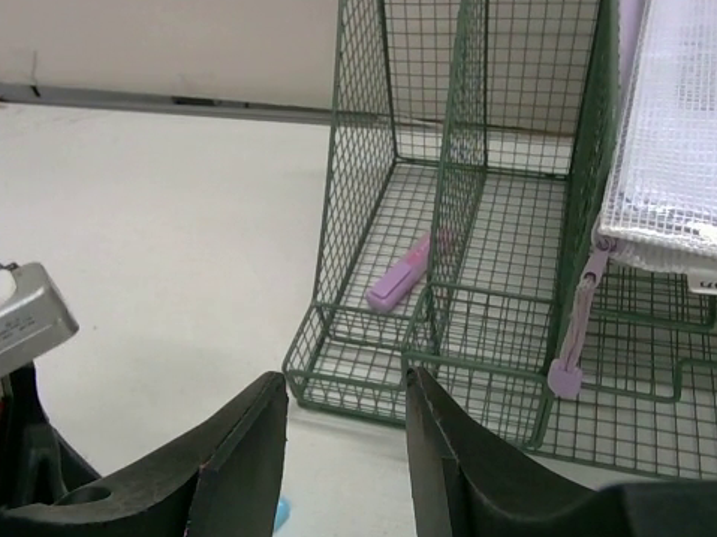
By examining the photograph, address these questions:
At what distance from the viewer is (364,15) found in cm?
47.5

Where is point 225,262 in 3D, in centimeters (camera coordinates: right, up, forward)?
(-12.4, 0.5, 55.5)

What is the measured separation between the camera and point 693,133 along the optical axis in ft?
0.758

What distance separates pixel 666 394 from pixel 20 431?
0.390m

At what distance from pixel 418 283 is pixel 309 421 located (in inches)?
6.06

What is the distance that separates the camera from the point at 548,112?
2.090 ft

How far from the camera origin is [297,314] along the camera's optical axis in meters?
0.498

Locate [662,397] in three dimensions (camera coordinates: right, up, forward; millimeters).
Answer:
(208, -88, 396)

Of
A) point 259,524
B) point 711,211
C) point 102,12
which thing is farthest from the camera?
point 102,12

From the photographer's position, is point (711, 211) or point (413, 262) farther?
point (413, 262)

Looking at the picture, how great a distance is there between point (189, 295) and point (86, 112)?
417 millimetres

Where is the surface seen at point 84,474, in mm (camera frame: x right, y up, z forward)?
(-148, -111, 312)

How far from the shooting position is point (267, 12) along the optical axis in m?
0.678

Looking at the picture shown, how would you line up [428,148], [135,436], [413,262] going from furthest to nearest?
[428,148] > [413,262] > [135,436]

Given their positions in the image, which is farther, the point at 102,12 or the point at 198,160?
the point at 102,12

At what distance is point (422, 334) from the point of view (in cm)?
45.5

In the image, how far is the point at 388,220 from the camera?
22.19 inches

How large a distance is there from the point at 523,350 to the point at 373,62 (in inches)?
10.69

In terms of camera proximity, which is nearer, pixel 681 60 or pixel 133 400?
pixel 681 60

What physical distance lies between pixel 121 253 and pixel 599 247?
0.487 meters

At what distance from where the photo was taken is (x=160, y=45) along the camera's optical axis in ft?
2.468

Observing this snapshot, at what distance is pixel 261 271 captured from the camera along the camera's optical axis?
0.540 meters

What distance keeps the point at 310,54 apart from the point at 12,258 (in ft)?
1.281
